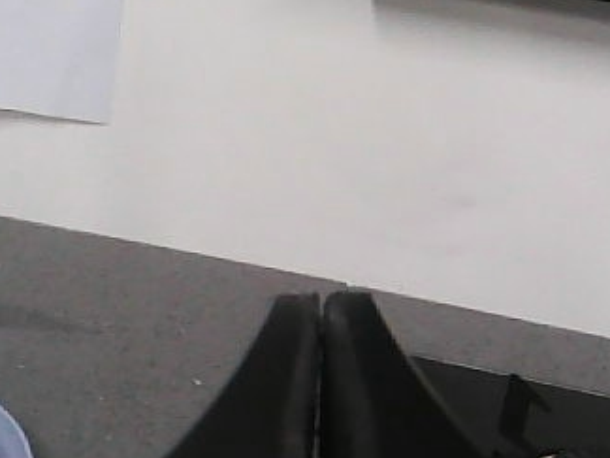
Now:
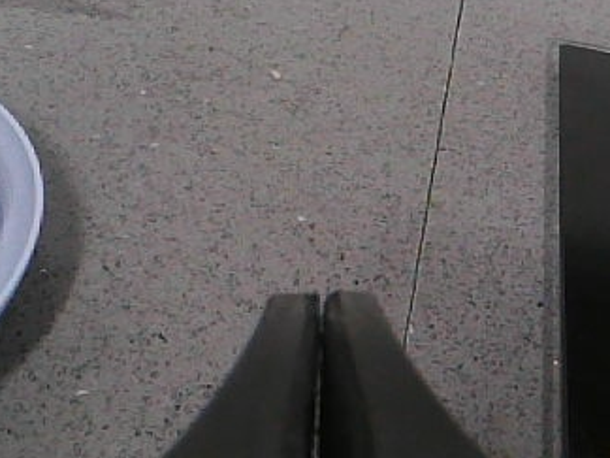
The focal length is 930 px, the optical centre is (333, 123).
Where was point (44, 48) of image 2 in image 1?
[32, 366]
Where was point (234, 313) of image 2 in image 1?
out of view
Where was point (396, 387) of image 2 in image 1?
on the gripper
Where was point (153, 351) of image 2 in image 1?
out of view
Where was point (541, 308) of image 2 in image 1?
out of view
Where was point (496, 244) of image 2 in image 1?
out of view
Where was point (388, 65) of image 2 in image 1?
hidden
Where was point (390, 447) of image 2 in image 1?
on the gripper
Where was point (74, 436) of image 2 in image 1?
out of view
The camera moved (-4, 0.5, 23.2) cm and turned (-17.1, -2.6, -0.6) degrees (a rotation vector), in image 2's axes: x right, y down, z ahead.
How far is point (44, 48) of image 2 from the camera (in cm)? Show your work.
Match in image 1: (32, 366)
Lens distortion: small
Corrected for the turn = (32, 366) rotated by (17.1, 2.6, 0.6) degrees = (86, 79)
Shift in x = 86 - 44 = 42 px
Pixels from centre = 86 - 333 = -247 px
Depth = (focal length * move right - pixels from centre * move ahead) / shift = (930 * (-4) - (-247) * 23.2) / 42 = (-3720 - (-5730.4)) / 42 = 2010.4 / 42 = 47.9 cm
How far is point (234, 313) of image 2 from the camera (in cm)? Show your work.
Match in image 1: out of view, so can't triangulate
Depth by eye ≈ 35.1 cm
